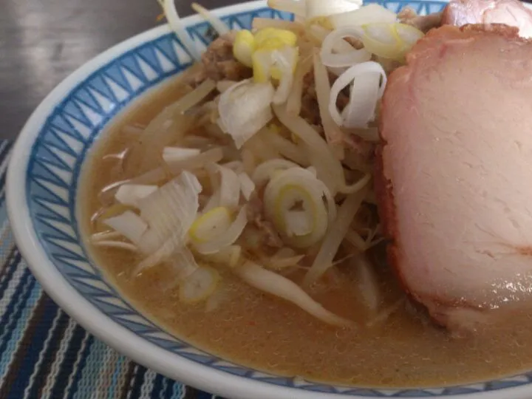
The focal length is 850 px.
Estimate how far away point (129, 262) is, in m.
0.254
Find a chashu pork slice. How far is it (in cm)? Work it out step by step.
Position in the image: (502, 171)
Edges: (490, 25), (513, 304)
Size in pixels = √((513 - 490)² + (304 - 25)²) = 280 px
True size ≈ 7.8 cm
Distance = focal length × true size / size in pixels = 850 × 7.8 / 280 = 23.7 cm
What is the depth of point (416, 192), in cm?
23.2
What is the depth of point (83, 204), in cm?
26.9
